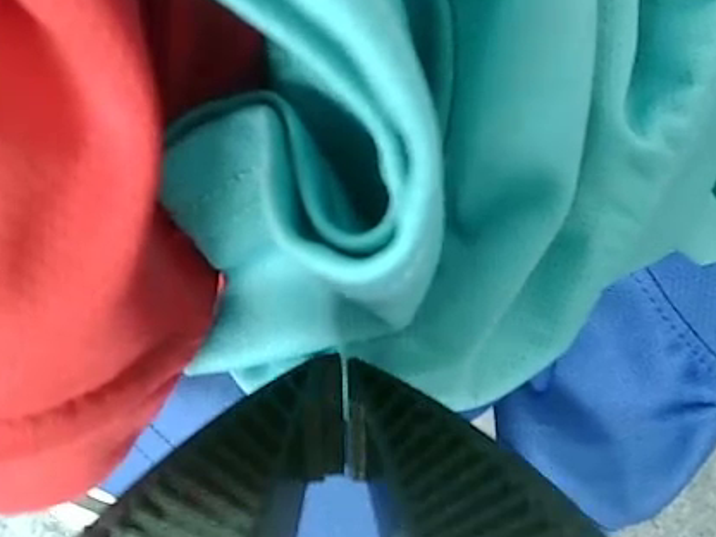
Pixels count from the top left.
The estimated depth of the blue shirt at [663, 364] from the camera is 21.0 cm.
Between pixel [570, 300] and the bunched teal shirt at [527, 86], the one closer to the camera is the bunched teal shirt at [527, 86].
Depth-wise, of pixel [644, 367] and pixel [443, 515], the nearer is pixel [443, 515].
The camera sees pixel [190, 334] at a depth of 12.9 cm.
The segment joining the blue shirt at [663, 364] and the bunched teal shirt at [527, 86] has a length of 13.1 cm.
